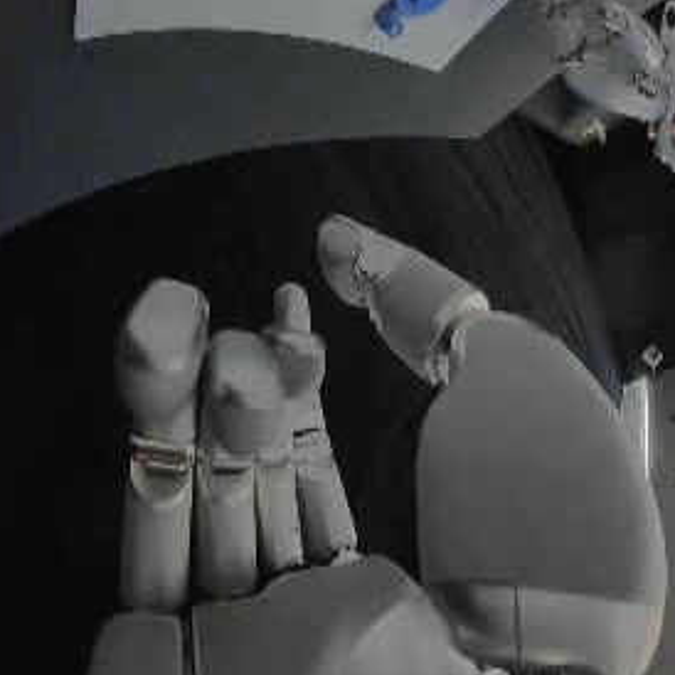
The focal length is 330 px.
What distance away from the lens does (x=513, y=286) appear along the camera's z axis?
167.5 cm

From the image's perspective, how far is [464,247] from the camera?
1419 mm

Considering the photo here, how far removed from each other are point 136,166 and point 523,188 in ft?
7.899

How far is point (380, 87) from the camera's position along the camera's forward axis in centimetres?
35.9

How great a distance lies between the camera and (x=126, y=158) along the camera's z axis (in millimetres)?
226

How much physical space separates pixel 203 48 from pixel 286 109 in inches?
5.12

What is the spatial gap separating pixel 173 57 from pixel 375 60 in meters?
0.210

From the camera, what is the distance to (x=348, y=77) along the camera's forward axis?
0.311 meters

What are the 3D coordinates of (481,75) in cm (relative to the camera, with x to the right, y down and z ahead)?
(22.4, -34.2, 44.3)

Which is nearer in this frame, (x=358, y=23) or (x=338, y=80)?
(x=358, y=23)

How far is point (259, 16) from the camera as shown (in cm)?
18.6

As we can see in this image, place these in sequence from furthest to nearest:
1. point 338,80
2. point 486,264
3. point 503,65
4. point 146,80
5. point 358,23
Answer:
1. point 486,264
2. point 503,65
3. point 338,80
4. point 358,23
5. point 146,80

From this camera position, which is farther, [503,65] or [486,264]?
[486,264]

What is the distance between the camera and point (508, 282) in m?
1.645

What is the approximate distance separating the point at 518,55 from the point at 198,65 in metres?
0.498

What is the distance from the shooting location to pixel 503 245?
167.6cm

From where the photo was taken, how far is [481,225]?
1.549 meters

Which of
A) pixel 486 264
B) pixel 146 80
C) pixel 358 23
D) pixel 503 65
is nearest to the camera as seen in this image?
pixel 146 80

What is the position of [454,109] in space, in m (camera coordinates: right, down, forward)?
(0.206, -0.334, 0.529)

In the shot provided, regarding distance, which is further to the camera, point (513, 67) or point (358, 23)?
point (513, 67)

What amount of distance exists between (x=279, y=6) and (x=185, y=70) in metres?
0.073

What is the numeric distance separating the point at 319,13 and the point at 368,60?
0.344ft

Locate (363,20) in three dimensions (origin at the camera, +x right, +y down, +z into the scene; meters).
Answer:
(0.018, -0.217, 0.237)
